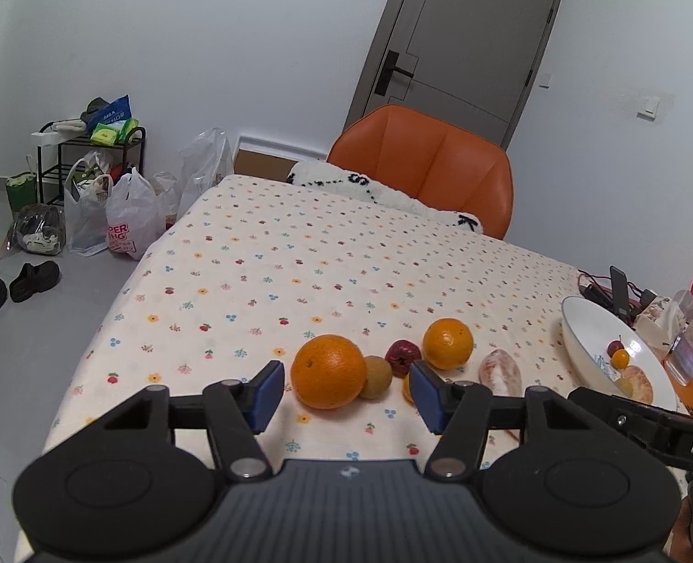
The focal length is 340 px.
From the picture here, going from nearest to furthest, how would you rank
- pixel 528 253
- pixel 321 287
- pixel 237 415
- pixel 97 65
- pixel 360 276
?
pixel 237 415 < pixel 321 287 < pixel 360 276 < pixel 528 253 < pixel 97 65

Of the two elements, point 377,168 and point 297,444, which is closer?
point 297,444

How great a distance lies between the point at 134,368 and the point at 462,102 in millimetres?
1814

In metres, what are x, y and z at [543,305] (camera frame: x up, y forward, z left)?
(-0.032, 0.404, -0.265)

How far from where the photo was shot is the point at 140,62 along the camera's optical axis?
1201 millimetres

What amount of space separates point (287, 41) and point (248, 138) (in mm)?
522

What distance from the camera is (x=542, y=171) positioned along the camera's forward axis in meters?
1.369

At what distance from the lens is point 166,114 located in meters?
1.394

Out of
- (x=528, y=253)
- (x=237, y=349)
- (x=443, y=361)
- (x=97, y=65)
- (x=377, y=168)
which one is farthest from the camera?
(x=97, y=65)

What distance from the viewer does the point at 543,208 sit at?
134.7 centimetres

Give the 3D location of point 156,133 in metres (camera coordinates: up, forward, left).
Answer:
(0.763, 1.437, 0.977)

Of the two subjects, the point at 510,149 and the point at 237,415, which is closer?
the point at 237,415

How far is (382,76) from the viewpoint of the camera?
4.663 feet

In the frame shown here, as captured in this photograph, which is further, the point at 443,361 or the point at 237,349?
the point at 443,361

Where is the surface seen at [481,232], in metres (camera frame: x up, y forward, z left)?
(0.113, 0.738, -0.312)

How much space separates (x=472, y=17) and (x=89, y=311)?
2.169 m

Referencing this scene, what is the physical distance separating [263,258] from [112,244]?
130.4 centimetres

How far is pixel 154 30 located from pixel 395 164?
144.5 centimetres

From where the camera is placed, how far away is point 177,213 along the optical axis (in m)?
1.411

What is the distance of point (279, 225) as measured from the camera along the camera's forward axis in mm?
364

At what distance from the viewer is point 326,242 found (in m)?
0.362

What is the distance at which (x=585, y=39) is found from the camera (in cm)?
100.6

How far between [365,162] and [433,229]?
1.305ft
